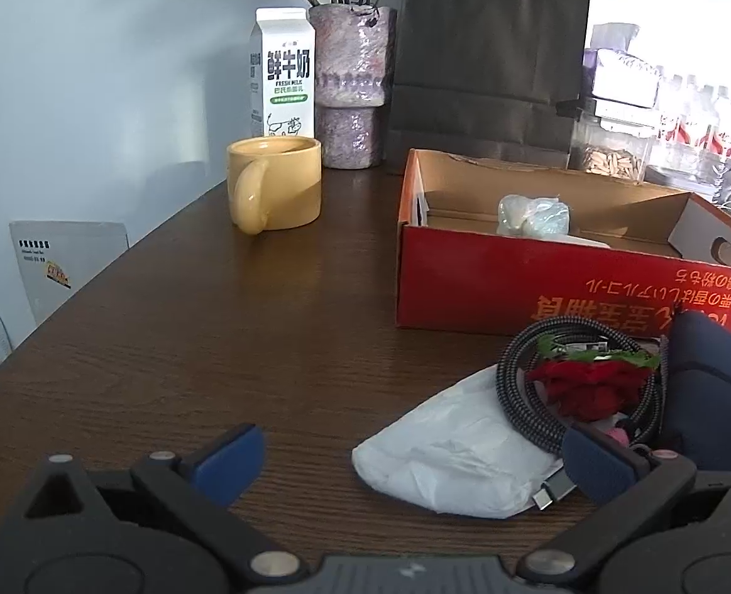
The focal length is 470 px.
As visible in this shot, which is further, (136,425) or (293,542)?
(136,425)

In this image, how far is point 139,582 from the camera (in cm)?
5.0

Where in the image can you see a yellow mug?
(276,183)

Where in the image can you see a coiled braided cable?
(518, 389)

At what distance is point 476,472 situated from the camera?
0.605 feet

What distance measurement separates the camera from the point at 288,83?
56.6 centimetres

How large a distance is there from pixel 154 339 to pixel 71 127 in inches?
32.49

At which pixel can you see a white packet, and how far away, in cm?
[455, 458], 18.9 cm

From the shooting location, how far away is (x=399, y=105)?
61.5 centimetres

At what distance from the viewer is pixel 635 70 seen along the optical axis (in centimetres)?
49.9

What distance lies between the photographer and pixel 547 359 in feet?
0.737

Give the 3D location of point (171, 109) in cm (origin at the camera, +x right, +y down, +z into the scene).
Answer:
(-36.7, -34.9, 77.6)

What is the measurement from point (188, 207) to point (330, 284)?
0.845 ft

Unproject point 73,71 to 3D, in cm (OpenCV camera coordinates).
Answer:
(-62.0, -46.7, 75.7)

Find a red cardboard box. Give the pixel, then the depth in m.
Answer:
(543, 288), 0.275 m

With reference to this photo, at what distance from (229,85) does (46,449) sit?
70.6 cm

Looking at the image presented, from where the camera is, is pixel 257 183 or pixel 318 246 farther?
pixel 318 246

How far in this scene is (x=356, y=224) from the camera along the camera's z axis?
0.475 meters

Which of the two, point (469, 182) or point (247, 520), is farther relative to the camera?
point (469, 182)

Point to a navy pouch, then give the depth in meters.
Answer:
(713,389), 0.180 meters

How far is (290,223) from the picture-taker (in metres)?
0.455

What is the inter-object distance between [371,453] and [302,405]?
0.059 metres
